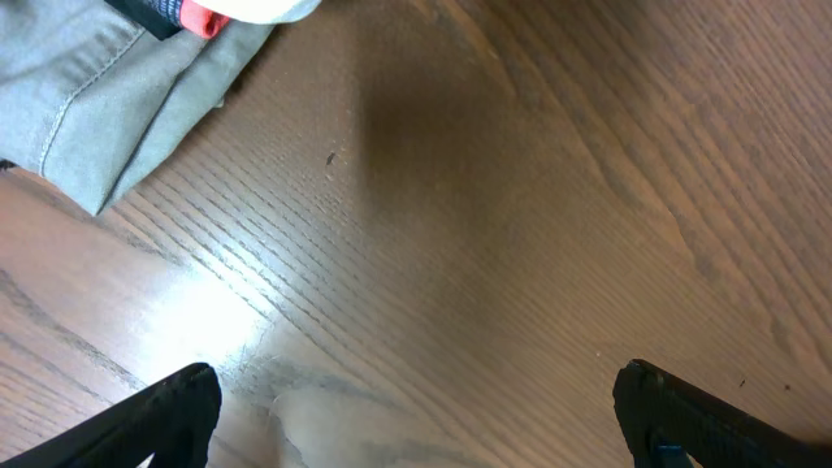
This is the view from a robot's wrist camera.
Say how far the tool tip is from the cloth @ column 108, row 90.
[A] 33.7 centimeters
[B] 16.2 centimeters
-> B
